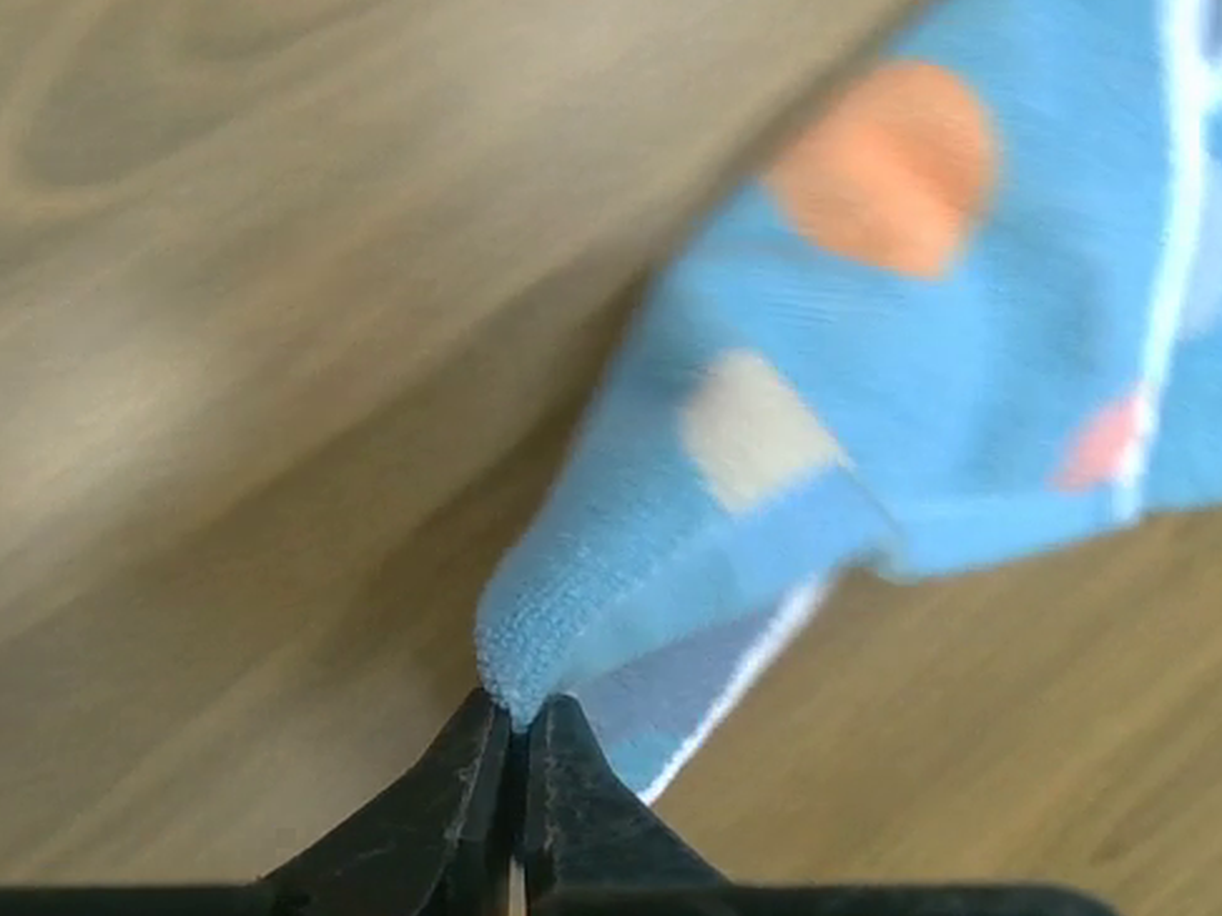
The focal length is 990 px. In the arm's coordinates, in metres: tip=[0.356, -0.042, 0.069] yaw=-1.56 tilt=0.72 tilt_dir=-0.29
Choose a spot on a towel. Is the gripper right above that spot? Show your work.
Towel: pixel (1035, 299)
Spot straight below the gripper: (467, 625)
Error right in the picture ≈ 0.119 m
Error up in the picture ≈ 0.066 m
Picture right, in the arm's axes = (cos(yaw), sin(yaw)) = (cos(-1.56), sin(-1.56)) = (0.011, -1.000)
Picture up, in the arm's axes = (-sin(yaw), cos(yaw)) = (1.000, 0.011)
Move = error right * picture right + error up * picture up = 0.119 * (0.011, -1.000) + 0.066 * (1.000, 0.011) = (0.067, -0.118) m
Target = tip + move = (0.356, -0.042) + (0.067, -0.118) = (0.423, -0.160) m
Length of the move = sqrt(0.067^2 + (-0.118)^2) = 0.136 m
Lined up (within 0.02 m)? 0.136 >= 0.02, so no
